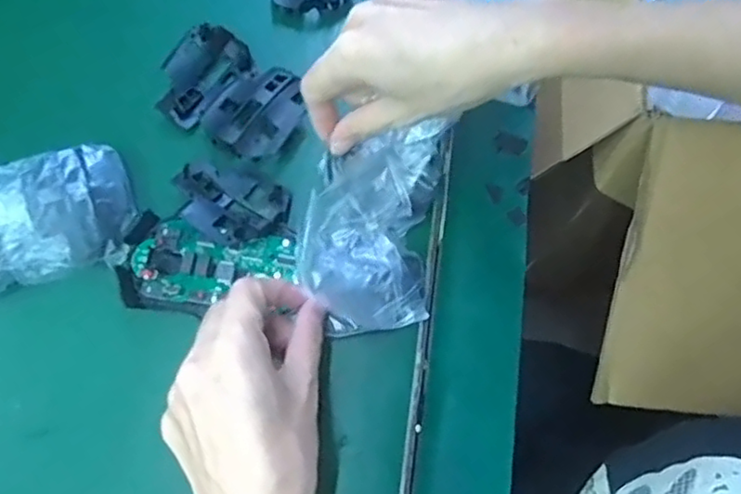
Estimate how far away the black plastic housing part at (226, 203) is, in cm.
37.0
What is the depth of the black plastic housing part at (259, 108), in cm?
38.5
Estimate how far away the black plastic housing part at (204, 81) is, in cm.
39.5
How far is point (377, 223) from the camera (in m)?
0.342
